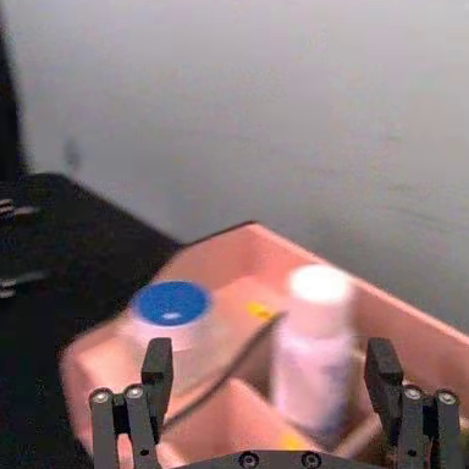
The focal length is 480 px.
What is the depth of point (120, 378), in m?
0.337
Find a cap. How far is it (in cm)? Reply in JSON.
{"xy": [321, 291], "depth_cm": 25.2}
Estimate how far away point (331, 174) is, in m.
0.460
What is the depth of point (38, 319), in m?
0.521
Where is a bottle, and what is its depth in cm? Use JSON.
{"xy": [314, 337], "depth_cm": 25.7}
